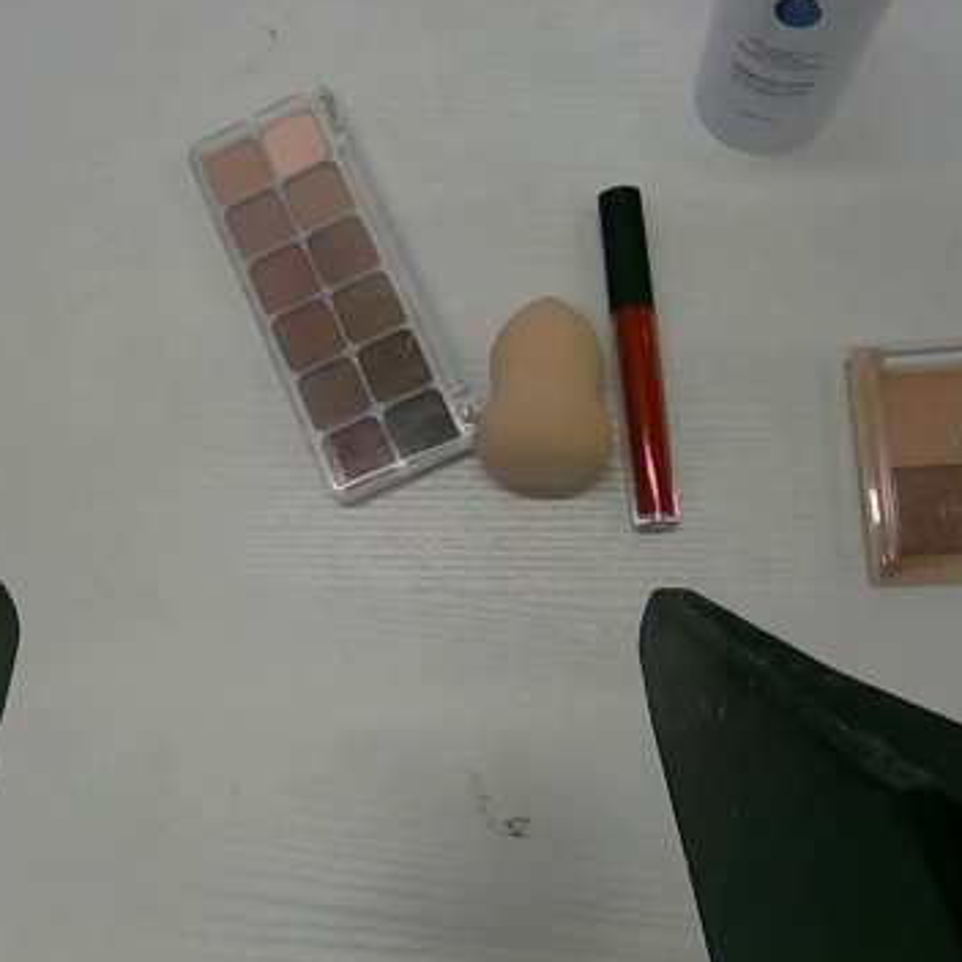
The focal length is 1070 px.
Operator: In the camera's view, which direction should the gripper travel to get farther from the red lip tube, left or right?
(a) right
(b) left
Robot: (b)
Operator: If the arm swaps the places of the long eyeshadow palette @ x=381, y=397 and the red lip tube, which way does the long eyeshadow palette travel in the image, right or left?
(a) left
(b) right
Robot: (b)
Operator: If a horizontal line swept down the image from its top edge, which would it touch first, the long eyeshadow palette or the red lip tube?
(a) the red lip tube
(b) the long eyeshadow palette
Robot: (a)
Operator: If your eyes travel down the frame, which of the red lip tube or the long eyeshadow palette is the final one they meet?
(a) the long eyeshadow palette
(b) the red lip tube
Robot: (a)
